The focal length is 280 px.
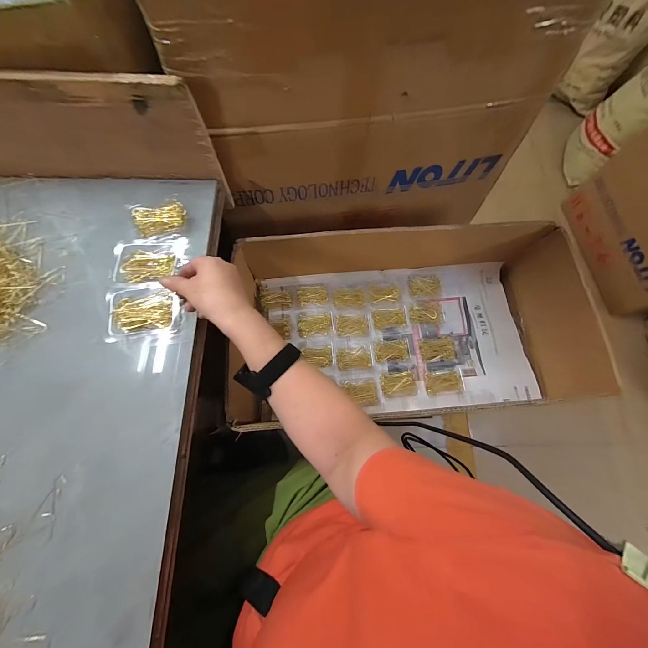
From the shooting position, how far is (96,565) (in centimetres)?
30.1

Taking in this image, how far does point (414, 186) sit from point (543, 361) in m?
0.444

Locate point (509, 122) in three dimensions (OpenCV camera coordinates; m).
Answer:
(0.331, -0.359, 0.506)

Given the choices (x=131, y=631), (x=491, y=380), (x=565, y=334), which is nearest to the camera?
(x=131, y=631)

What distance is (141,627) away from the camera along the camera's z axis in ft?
0.909

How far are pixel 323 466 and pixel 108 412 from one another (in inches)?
10.90

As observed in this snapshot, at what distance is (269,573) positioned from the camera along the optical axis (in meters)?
0.357

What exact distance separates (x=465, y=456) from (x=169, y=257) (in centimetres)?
115.7

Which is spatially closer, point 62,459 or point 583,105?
point 62,459

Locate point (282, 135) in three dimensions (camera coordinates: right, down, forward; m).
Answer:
(-0.067, -0.304, 0.458)

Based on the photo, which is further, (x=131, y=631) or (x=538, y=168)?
(x=538, y=168)

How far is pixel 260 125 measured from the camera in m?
0.438

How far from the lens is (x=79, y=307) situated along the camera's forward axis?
0.387 metres

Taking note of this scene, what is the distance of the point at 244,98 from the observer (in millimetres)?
402

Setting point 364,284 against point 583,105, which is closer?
point 364,284

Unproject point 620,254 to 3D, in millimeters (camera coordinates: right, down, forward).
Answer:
(1320, -307, 1265)

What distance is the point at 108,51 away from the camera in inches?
14.12

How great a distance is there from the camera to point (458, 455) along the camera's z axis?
1066mm

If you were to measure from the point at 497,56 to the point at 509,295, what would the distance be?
0.458 m

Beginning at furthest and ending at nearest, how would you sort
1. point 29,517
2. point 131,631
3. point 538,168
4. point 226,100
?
point 538,168
point 226,100
point 29,517
point 131,631

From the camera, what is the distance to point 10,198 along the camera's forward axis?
17.71 inches

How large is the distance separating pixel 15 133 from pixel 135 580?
617 millimetres

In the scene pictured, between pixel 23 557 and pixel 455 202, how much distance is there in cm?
87.5
